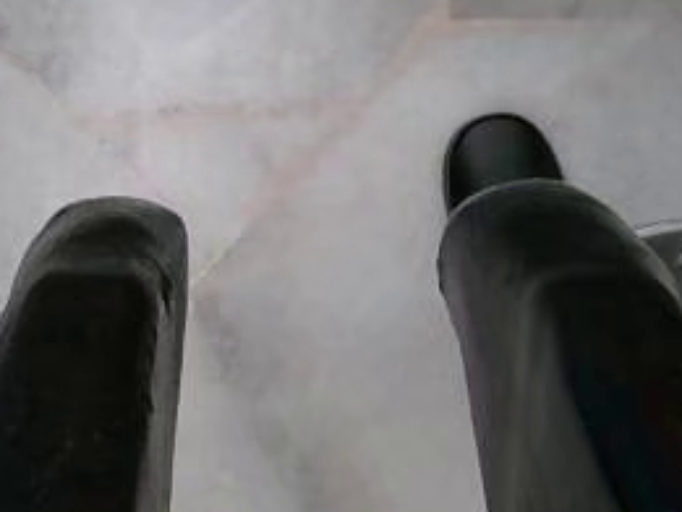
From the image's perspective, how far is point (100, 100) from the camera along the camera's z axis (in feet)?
2.096

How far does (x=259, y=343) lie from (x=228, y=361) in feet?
0.076

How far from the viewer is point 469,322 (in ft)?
0.335

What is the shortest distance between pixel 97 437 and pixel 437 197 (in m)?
0.580

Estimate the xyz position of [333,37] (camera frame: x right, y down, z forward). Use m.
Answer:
(-0.005, -0.132, 0.627)

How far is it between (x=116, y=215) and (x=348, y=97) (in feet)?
1.817

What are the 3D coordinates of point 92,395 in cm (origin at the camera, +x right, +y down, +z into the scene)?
(-1.5, 0.9, 6.5)

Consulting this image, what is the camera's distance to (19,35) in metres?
0.636

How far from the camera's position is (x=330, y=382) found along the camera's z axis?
655 mm

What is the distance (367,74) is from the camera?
2.063 ft

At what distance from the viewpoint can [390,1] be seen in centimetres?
62.4

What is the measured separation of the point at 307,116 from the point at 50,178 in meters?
0.166

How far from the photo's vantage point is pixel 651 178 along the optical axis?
62.9cm

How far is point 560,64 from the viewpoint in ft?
2.046

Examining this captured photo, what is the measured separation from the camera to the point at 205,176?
641mm

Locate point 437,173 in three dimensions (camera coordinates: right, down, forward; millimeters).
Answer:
(57, -50, 633)

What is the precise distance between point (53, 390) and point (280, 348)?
591mm

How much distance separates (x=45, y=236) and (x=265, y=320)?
1.861 feet
